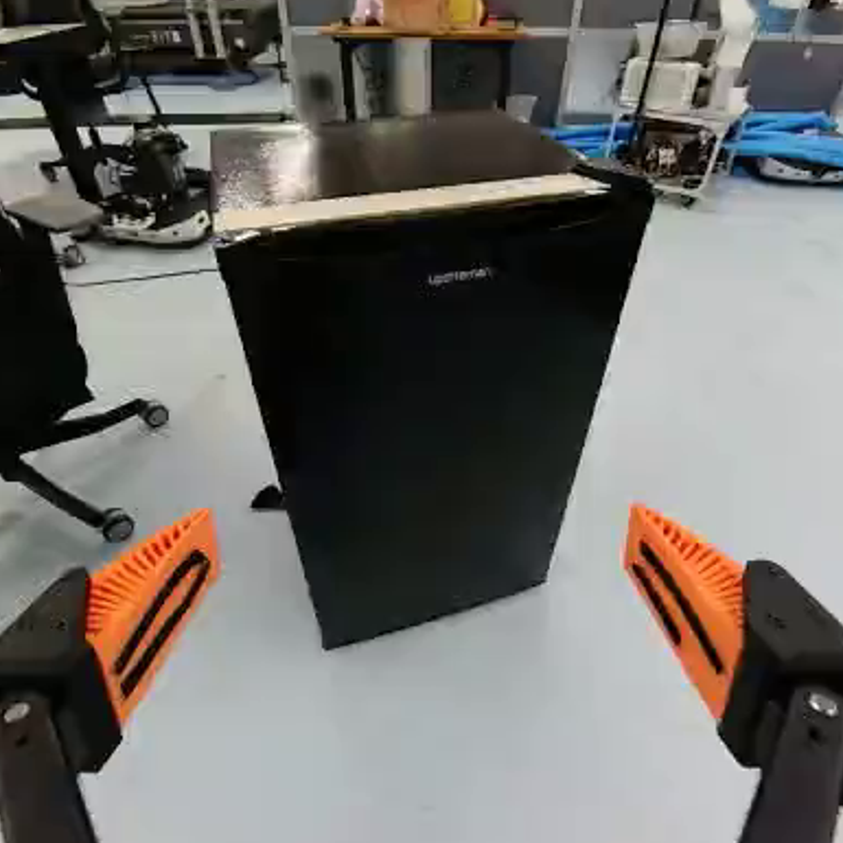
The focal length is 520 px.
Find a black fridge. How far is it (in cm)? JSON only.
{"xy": [428, 274], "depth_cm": 53.5}
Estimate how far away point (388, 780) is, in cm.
82.6
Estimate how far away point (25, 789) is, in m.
0.089
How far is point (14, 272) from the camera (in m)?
0.973
